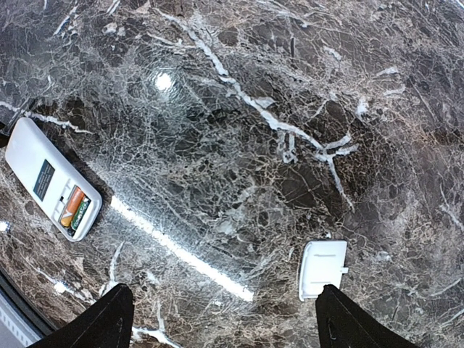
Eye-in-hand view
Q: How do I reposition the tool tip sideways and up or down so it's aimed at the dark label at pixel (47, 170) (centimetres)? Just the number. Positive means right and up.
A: (-15.7, 1.2)
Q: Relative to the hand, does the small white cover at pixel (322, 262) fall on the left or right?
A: right
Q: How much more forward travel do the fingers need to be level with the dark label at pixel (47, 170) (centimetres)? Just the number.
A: 10.2
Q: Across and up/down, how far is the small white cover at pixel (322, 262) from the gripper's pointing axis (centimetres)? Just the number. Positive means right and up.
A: (7.4, -4.7)
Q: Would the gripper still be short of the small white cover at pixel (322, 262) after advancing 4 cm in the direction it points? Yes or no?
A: yes
